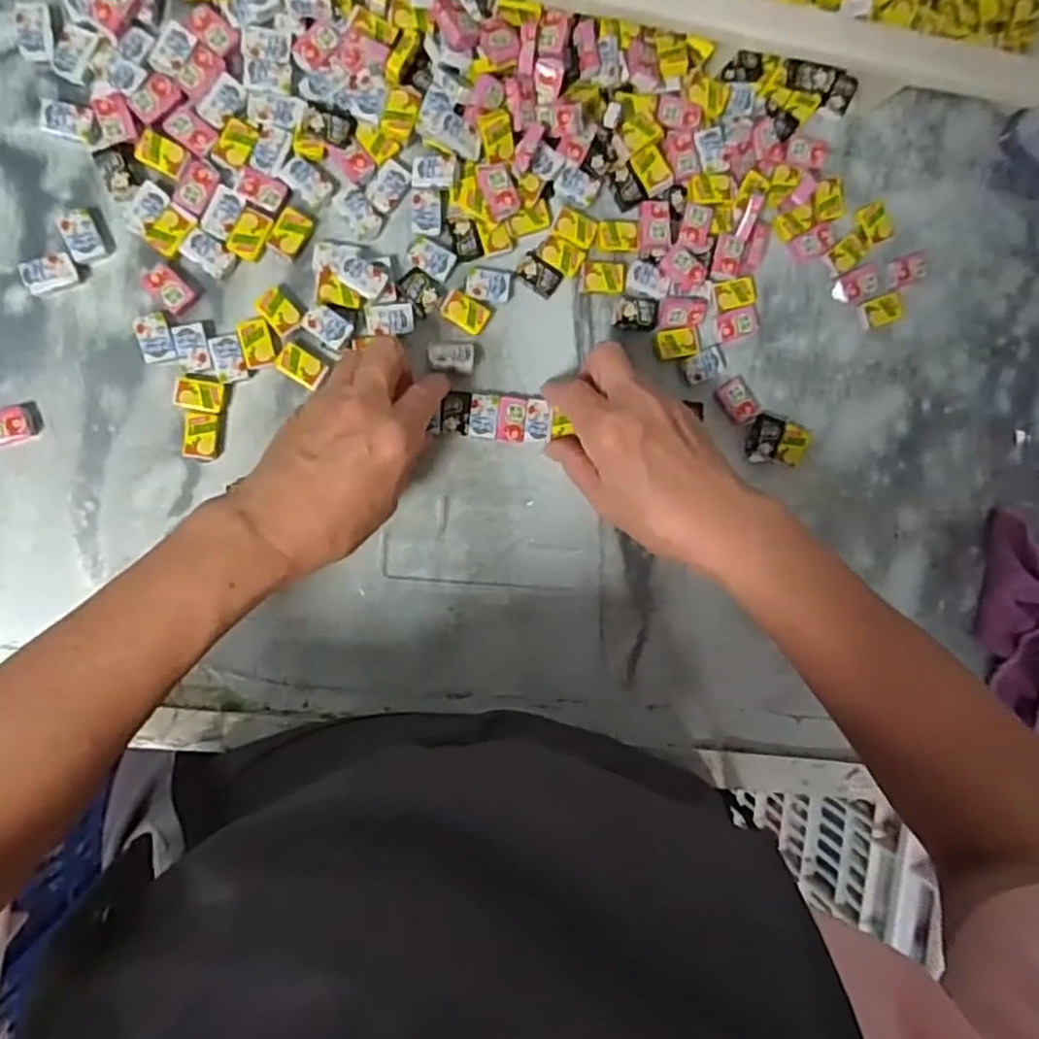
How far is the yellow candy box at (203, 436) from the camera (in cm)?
40.7
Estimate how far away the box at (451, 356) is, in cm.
42.3
